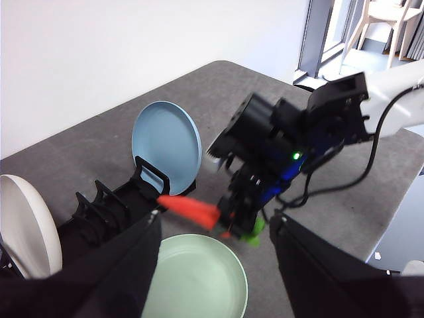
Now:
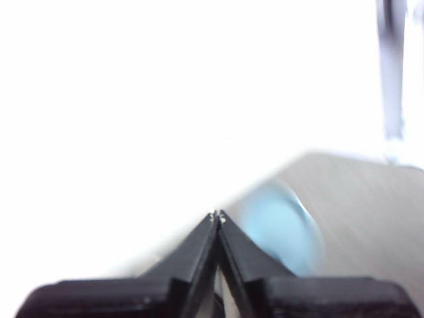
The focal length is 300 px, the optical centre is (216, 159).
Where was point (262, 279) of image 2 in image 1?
on the gripper
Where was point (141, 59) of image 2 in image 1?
out of view
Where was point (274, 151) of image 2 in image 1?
[187, 60]
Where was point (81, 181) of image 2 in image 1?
out of view
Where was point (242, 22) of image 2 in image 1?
out of view
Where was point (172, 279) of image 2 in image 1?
on the gripper
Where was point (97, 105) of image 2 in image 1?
out of view
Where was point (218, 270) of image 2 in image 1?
on the gripper
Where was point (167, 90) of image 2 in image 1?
out of view
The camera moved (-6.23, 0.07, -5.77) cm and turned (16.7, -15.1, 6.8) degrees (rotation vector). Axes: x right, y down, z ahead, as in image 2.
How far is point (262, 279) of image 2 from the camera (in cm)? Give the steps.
In image 1: it moves with the camera, so can't triangulate
Depth ≈ 6.1 cm
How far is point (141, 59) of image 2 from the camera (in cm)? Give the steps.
In image 1: out of view, so can't triangulate
Depth ≈ 78.4 cm
